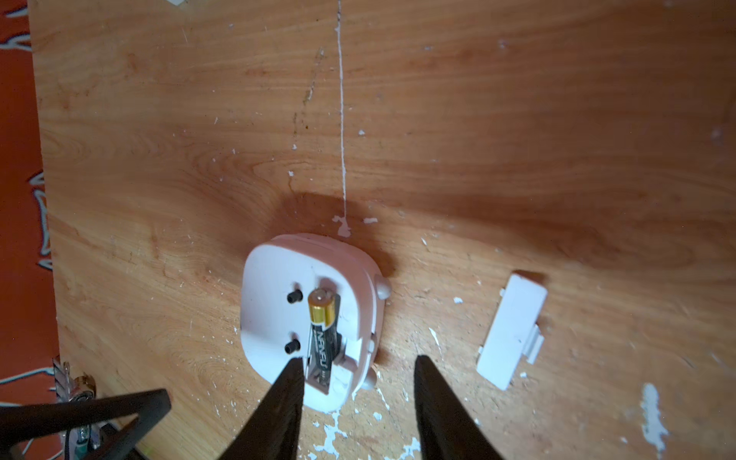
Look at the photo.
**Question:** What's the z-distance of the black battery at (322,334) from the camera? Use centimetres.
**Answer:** roughly 14.0 centimeters

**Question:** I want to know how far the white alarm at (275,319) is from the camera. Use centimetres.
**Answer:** roughly 16.5 centimeters

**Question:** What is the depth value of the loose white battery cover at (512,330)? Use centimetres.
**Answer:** roughly 13.6 centimeters

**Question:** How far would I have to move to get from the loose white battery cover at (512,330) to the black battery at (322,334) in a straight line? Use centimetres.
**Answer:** roughly 10.1 centimeters

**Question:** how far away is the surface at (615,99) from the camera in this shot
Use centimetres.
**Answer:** roughly 11.4 centimeters

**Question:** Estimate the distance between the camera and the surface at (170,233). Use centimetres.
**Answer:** roughly 27.8 centimeters

